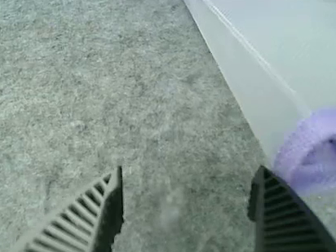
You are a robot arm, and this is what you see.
the pouch near (300, 45) camera range:
24.9 centimetres
the pouch near (300, 45) distance from the point at (195, 202):
12.6 centimetres
the point at (212, 165)/the point at (31, 10) closer to camera:
The point at (212, 165)
distance between the point at (31, 10) and the point at (140, 153):
16.3 centimetres
